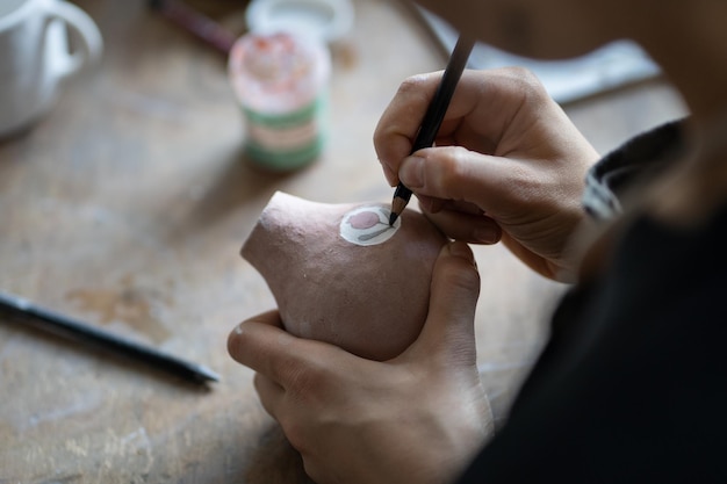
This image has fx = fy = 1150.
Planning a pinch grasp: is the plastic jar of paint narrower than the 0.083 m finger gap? Yes
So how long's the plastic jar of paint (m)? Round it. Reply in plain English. The physical length of the plastic jar of paint comes to roughly 0.09 m.
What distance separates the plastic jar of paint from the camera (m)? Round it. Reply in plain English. In this image, the depth of the plastic jar of paint is roughly 0.74 m.
